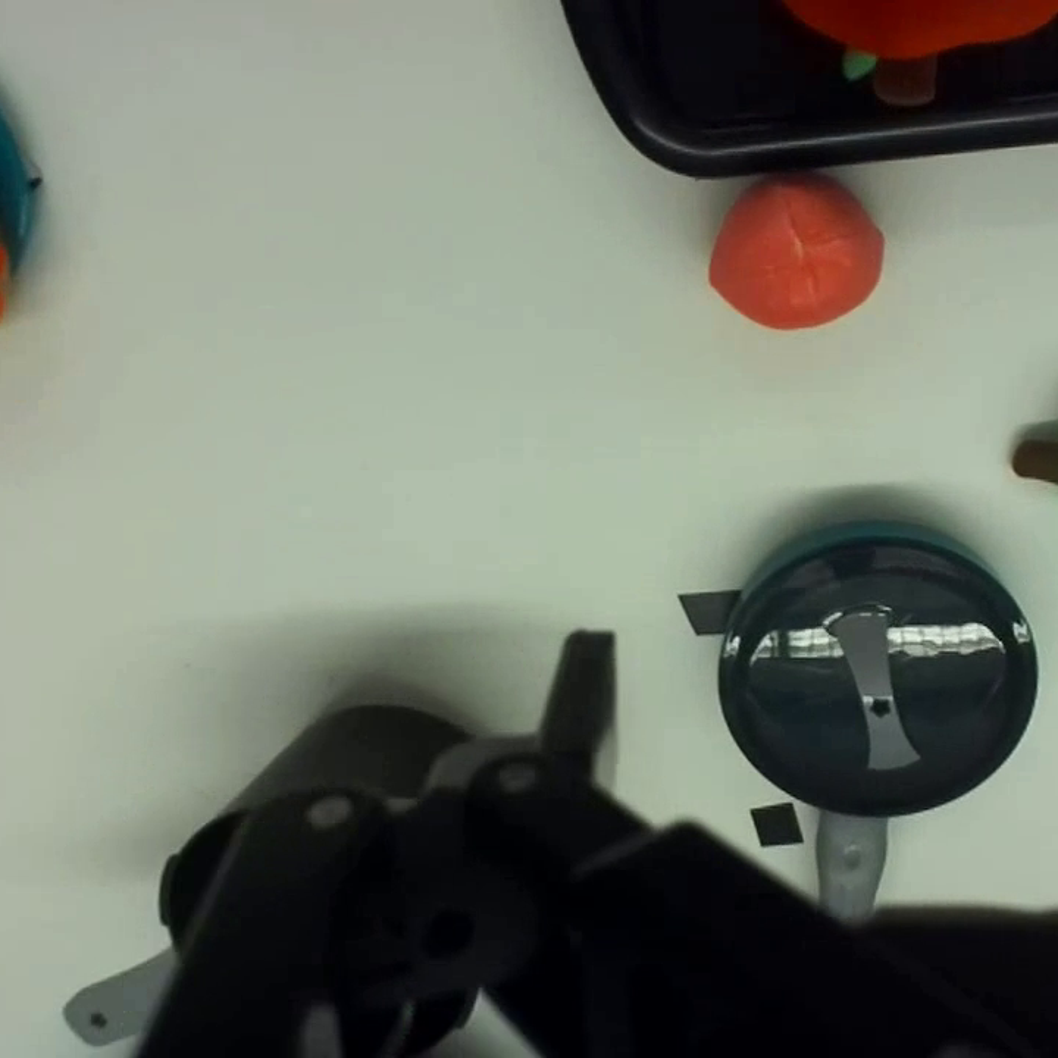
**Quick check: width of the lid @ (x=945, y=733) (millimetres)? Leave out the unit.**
114

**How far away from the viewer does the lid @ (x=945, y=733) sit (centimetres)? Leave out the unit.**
38.6

